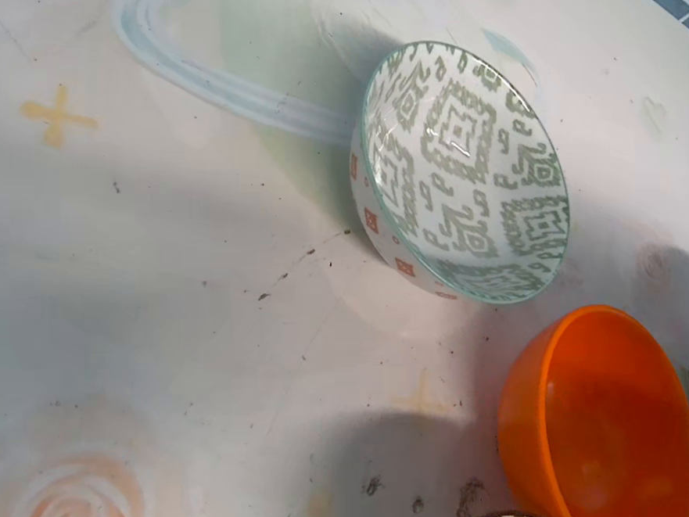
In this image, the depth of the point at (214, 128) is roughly 24.0 centimetres.
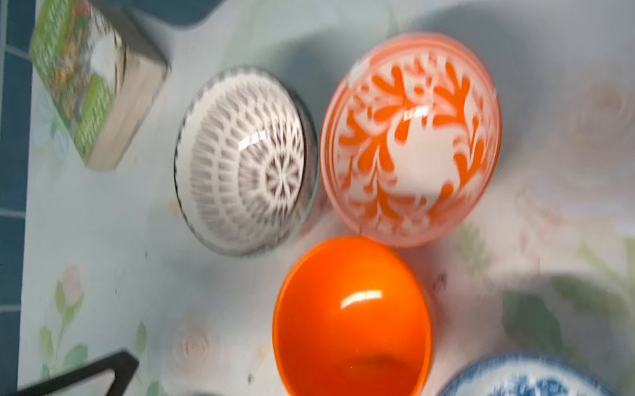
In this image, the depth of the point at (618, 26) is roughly 20.9 centimetres.
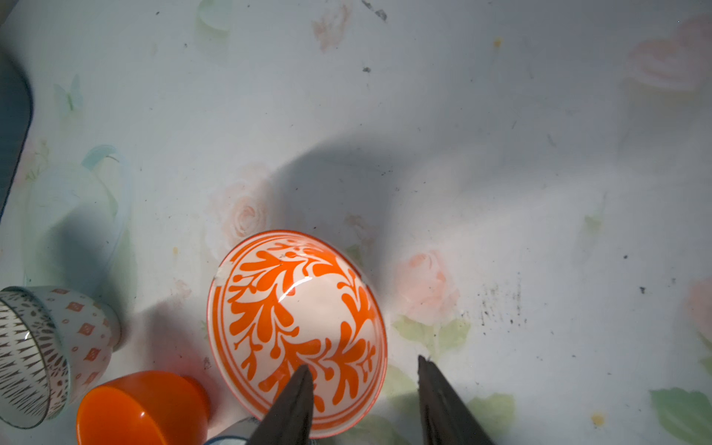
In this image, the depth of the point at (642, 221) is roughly 14.2 centimetres.
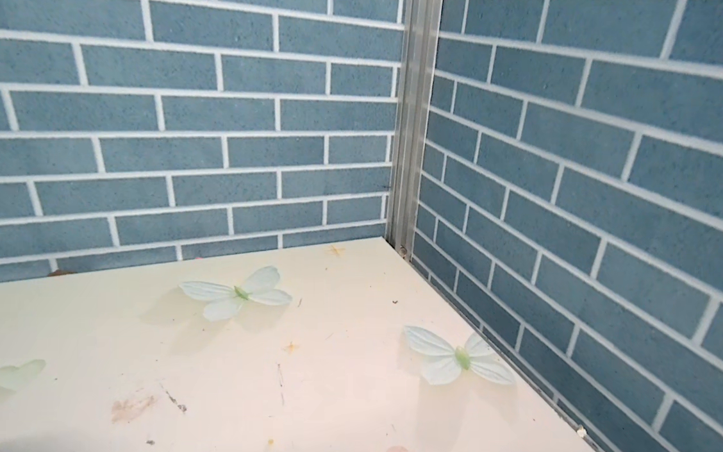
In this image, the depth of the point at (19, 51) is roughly 43.7 centimetres.
